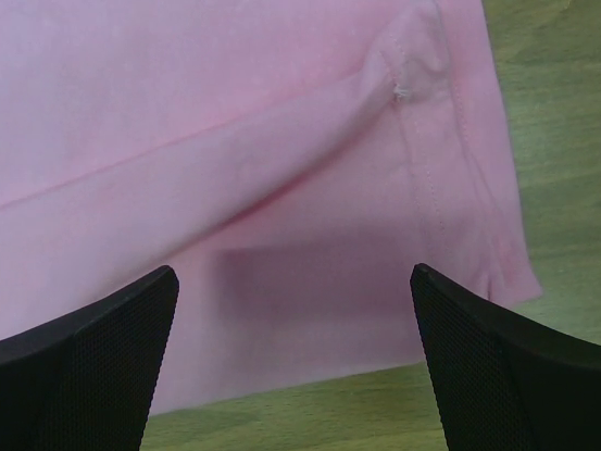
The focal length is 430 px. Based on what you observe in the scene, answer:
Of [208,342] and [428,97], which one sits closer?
[428,97]

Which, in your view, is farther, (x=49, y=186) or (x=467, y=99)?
(x=49, y=186)

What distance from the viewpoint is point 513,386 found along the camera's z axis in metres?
0.075

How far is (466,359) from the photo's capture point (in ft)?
0.322

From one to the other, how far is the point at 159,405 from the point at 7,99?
153mm

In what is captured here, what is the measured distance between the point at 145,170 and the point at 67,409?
116 millimetres

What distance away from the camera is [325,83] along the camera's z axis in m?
0.167

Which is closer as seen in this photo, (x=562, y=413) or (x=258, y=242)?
(x=562, y=413)

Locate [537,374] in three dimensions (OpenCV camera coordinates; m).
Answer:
(0.038, 0.024, 0.067)

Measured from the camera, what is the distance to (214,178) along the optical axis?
17.9 centimetres

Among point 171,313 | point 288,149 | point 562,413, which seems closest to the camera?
point 562,413

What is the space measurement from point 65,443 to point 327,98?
0.450ft

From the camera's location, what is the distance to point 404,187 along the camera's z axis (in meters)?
0.167

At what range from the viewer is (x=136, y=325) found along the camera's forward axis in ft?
0.384

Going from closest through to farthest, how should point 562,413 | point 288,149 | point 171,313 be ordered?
point 562,413, point 171,313, point 288,149

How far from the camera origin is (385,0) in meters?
0.159

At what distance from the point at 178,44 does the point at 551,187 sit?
158 mm

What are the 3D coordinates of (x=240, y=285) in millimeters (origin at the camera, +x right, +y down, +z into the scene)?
(-25, 25, 183)

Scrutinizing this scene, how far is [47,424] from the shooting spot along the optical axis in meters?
0.079

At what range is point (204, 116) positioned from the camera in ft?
0.577

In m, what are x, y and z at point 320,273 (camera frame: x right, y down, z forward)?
(0.008, 0.020, 0.177)

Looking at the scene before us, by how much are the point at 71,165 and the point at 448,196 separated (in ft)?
0.528

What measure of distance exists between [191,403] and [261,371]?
3.7 centimetres
